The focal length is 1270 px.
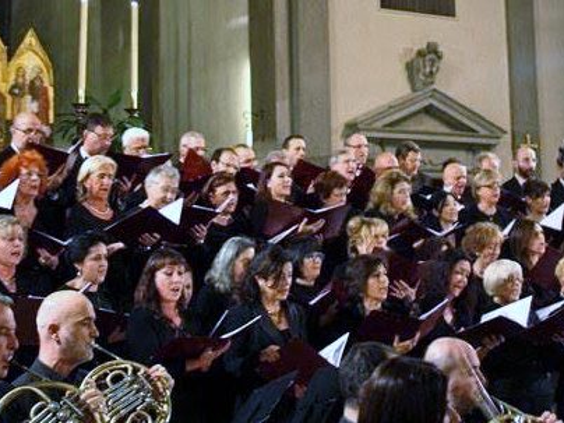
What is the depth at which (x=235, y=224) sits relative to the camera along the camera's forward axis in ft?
19.8

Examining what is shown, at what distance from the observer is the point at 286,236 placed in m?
5.82

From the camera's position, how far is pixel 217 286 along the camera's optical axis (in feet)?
16.5

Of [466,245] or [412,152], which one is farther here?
[412,152]

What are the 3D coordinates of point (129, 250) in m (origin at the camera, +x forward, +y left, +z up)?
(5.29, 0.63, -0.16)

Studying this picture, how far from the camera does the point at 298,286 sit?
17.7 feet

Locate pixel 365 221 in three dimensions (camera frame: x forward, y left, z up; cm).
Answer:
(576, -38, -4)

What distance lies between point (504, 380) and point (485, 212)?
69.2 inches

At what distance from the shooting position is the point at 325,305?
5.23 m

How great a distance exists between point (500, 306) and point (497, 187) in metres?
1.50

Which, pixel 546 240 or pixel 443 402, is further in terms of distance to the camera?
pixel 546 240

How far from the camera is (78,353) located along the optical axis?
3.41 metres

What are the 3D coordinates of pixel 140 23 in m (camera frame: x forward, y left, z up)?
(12.25, 1.36, 1.81)

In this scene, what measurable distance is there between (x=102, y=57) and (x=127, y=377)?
9.85 meters

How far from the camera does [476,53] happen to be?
10.6 metres

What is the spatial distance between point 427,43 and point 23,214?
5628 mm

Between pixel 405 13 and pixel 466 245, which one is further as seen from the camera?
pixel 405 13

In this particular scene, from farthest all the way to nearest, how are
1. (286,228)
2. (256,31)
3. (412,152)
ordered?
(256,31), (412,152), (286,228)

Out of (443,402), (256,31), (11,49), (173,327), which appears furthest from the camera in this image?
(11,49)

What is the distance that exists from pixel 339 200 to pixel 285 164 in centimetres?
34

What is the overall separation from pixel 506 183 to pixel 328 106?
2055mm

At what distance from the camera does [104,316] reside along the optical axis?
441cm

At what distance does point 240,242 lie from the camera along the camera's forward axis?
5.08 m
